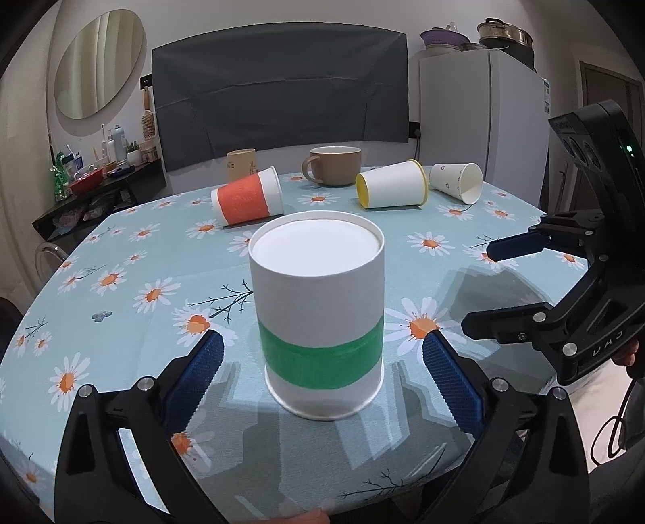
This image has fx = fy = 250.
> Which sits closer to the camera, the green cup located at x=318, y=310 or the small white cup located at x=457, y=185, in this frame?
green cup
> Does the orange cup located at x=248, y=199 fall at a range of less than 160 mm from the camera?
No.
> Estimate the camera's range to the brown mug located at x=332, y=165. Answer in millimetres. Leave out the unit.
418
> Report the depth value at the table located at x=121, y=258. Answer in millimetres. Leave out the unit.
272
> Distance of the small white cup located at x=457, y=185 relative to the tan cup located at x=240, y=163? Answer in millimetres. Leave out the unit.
366
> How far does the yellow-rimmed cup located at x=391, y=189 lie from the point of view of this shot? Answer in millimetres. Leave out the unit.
327
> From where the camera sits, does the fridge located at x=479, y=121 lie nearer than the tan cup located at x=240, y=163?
No.
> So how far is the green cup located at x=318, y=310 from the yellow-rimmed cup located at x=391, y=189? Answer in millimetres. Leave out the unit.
289
